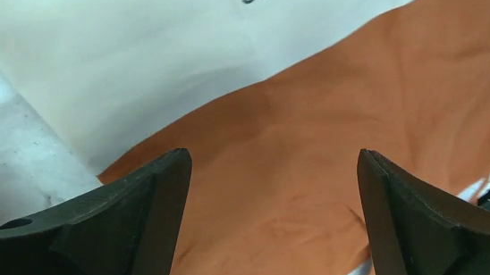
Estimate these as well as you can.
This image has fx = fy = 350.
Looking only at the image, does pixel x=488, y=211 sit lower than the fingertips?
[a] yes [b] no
a
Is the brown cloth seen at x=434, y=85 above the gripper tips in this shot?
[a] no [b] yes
b
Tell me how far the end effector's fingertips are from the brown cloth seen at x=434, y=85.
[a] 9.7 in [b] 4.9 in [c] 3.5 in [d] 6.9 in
b
